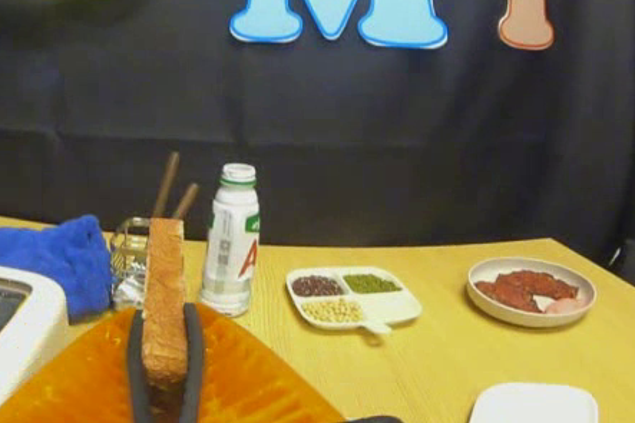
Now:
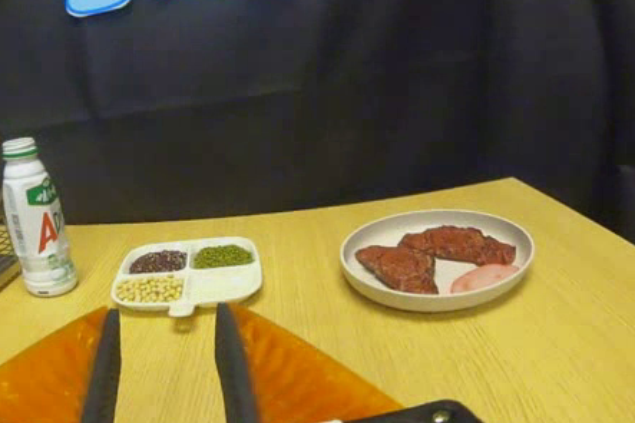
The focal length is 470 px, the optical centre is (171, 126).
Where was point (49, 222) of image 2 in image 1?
[255, 249]
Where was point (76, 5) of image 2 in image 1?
[241, 28]
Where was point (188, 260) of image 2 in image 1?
[344, 285]
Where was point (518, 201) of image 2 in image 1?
[563, 256]
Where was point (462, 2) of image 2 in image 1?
[546, 92]
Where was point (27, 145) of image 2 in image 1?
[249, 175]
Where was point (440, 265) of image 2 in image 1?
[535, 297]
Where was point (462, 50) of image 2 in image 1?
[537, 131]
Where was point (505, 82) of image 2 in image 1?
[559, 161]
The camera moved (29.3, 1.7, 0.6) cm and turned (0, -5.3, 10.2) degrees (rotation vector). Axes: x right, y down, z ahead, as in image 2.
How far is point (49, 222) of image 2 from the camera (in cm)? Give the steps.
Match in image 1: (255, 249)
Lens distortion: too large to triangulate
Depth by eye ≈ 49.4 cm
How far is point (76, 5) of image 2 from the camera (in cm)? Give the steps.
Match in image 1: (241, 28)
Lens distortion: too large to triangulate
Depth by eye ≈ 70.3 cm
